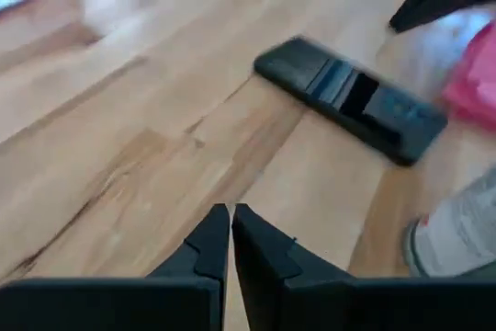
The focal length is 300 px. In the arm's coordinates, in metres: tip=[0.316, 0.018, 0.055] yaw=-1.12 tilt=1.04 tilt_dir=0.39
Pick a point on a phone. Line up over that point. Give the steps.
Phone: pixel (350, 87)
Spot straight below the gripper: (212, 279)
Gap right in the picture ≈ 0.118 m
Gap up in the picture ≈ 0.159 m
Picture right, in the arm's axes = (cos(yaw), sin(yaw)) = (cos(-1.12), sin(-1.12)) = (0.436, -0.900)
Picture up, in the arm's axes = (-sin(yaw), cos(yaw)) = (0.900, 0.436)
Move = gap right * picture right + gap up * picture up = 0.118 * (0.436, -0.900) + 0.159 * (0.900, 0.436) = (0.195, -0.037) m
Goal = tip + move = (0.316, 0.018) + (0.195, -0.037) = (0.511, -0.019) m
Length of the move = sqrt(0.195^2 + (-0.037)^2) = 0.198 m
Lined up to begin with (within 0.02 m)? 0.198 >= 0.02, so no
